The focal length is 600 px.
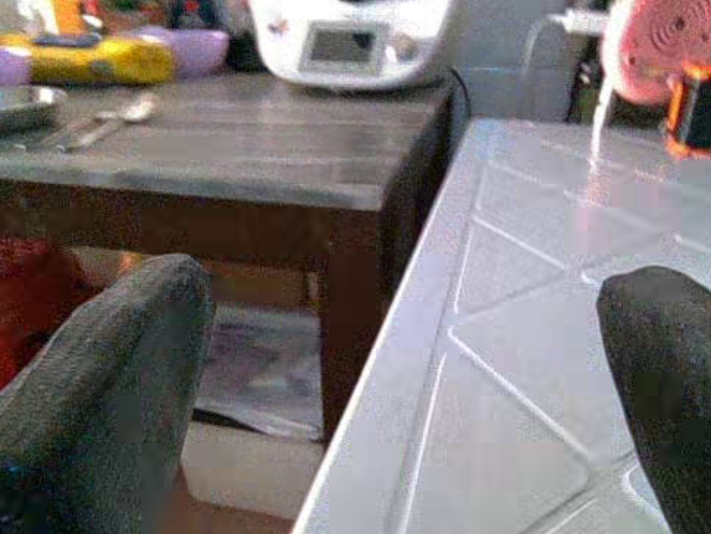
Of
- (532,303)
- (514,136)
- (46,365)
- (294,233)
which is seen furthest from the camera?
(514,136)

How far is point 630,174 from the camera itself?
1.769 ft

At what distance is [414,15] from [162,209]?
1.545 ft

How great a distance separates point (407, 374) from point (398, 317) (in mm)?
50

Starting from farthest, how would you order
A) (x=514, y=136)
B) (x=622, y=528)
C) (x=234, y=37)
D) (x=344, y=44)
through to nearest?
(x=234, y=37) > (x=344, y=44) > (x=514, y=136) > (x=622, y=528)

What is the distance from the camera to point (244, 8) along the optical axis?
108.0 cm

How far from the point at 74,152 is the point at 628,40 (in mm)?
594

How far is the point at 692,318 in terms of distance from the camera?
75 mm

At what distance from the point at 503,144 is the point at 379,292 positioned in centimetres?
22.8

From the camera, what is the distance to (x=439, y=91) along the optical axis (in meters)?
0.883

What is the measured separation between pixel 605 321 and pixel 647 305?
1.4 centimetres

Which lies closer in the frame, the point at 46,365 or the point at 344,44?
the point at 46,365

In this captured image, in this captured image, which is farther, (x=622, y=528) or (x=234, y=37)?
(x=234, y=37)

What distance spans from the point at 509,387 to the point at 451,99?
0.852m

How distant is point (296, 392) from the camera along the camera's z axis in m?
0.956

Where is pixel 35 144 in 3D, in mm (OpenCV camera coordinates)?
(-325, -124, 613)

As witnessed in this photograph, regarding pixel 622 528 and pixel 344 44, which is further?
pixel 344 44

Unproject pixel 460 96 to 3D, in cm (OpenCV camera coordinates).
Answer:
(19.0, -30.7, 105.7)

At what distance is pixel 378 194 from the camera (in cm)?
49.1

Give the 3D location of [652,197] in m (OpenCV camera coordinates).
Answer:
(0.246, -0.057, 0.478)

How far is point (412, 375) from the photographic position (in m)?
0.253

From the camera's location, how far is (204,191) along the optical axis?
1.716 ft

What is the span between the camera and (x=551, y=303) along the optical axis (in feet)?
1.026
